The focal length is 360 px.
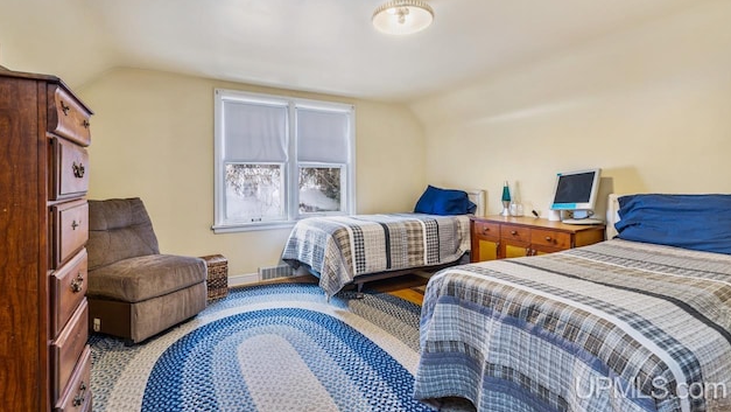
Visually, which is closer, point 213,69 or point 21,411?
point 21,411

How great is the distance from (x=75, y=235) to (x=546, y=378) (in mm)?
1720

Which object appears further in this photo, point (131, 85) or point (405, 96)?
point (405, 96)

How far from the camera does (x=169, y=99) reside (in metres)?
3.58

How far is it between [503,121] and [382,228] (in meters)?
1.86

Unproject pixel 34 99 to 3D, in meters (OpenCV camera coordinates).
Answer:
(-0.88, -0.28, 0.95)

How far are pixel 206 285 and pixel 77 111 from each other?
2.31m

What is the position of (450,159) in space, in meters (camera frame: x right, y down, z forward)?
(1.14, -0.62, 4.77)

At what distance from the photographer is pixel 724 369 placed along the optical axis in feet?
3.58

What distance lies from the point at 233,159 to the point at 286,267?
138cm

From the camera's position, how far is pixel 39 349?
37.8 inches

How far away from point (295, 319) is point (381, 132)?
9.35 feet

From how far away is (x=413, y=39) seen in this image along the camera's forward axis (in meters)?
2.75

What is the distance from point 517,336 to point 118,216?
3.09 metres

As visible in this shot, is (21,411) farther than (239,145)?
No

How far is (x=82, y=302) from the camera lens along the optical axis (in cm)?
135

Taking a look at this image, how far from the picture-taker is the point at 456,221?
4016 mm

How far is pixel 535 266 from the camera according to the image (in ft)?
5.83

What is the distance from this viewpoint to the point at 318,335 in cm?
261

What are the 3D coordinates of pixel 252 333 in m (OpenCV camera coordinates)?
(-0.84, 0.94, 2.64)

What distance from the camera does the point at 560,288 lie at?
142cm

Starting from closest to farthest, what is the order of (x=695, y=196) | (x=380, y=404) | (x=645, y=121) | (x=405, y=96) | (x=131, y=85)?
(x=380, y=404)
(x=695, y=196)
(x=645, y=121)
(x=131, y=85)
(x=405, y=96)

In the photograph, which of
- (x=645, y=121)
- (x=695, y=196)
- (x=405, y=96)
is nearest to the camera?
(x=695, y=196)
